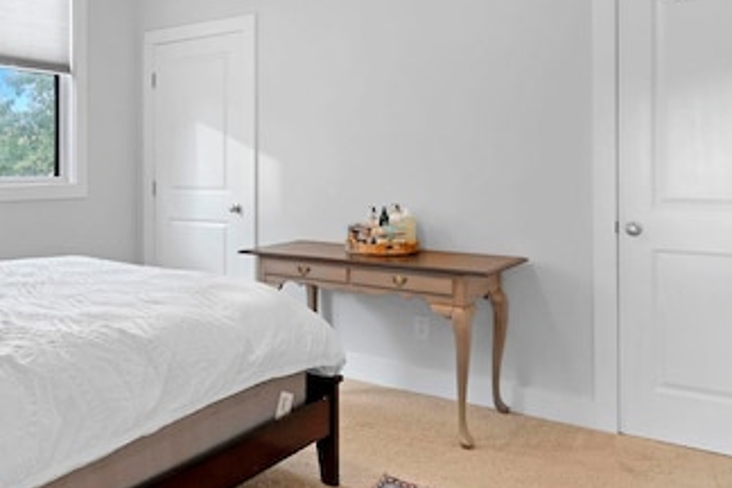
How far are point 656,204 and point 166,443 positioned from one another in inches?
92.0

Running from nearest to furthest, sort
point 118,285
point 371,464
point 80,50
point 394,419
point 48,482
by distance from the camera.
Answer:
point 48,482, point 118,285, point 371,464, point 394,419, point 80,50

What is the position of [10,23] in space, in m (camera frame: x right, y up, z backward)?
(-2.08, 1.28, -4.08)

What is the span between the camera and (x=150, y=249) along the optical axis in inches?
198

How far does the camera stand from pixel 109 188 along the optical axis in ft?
15.8

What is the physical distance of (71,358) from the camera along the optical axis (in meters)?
1.84

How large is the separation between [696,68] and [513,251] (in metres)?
1.12

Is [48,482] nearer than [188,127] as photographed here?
Yes

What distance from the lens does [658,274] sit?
137 inches

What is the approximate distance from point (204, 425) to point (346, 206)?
2133mm

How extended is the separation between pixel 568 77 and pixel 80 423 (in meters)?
2.68

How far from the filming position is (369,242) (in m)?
3.74

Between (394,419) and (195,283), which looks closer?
(195,283)

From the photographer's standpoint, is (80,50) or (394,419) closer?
(394,419)

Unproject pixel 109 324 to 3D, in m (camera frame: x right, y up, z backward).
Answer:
(-0.71, -0.22, -2.05)

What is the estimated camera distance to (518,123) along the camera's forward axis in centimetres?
373

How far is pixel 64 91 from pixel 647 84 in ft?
10.9

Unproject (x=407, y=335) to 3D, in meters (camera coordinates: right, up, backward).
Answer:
(0.20, -0.47, -4.12)

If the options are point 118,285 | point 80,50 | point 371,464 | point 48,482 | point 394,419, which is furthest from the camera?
point 80,50

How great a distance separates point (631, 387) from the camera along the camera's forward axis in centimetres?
359

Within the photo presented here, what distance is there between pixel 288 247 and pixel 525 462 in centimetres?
152

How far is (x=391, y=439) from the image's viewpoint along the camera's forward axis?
342 cm

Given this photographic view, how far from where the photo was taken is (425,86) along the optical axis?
155 inches
